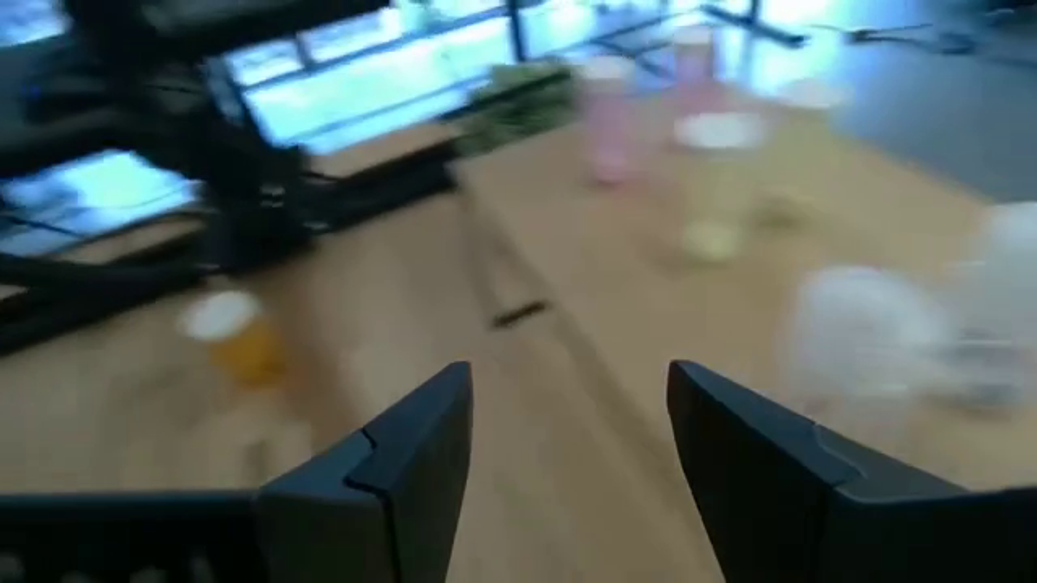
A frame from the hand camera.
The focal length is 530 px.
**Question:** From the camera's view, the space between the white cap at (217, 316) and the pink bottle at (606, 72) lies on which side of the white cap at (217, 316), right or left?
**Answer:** right

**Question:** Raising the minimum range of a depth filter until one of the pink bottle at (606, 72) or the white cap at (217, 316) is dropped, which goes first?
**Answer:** the pink bottle

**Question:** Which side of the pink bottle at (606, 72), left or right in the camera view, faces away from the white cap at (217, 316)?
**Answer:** right

